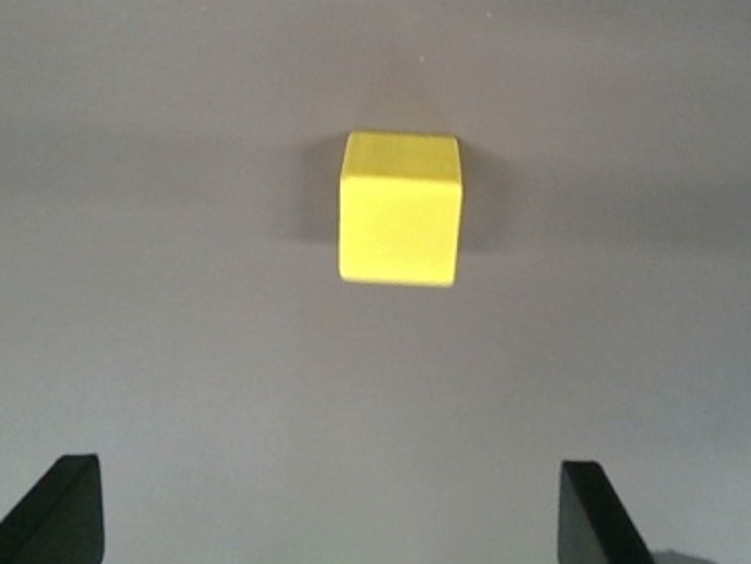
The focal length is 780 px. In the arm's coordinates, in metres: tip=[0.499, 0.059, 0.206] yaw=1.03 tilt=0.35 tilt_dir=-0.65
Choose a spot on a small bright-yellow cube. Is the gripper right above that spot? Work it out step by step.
Small bright-yellow cube: at (397, 210)
Where the gripper would land: (377, 119)
Offset right in the picture ≈ 0.010 m
Offset up in the picture ≈ -0.019 m
Picture right, in the arm's axes = (cos(yaw), sin(yaw)) = (cos(1.03), sin(1.03)) = (0.515, 0.857)
Picture up, in the arm's axes = (-sin(yaw), cos(yaw)) = (-0.857, 0.515)
Move = offset right × picture right + offset up × picture up = 0.010 × (0.515, 0.857) + (-0.019) × (-0.857, 0.515) = (0.021, -0.001) m
Goal = tip + move = (0.499, 0.059) + (0.021, -0.001) = (0.520, 0.058) m
Length of the move = √(0.021² + (-0.001)²) = 0.021 m
Lined up (within 0.02 m)? 0.021 ≥ 0.02, so no
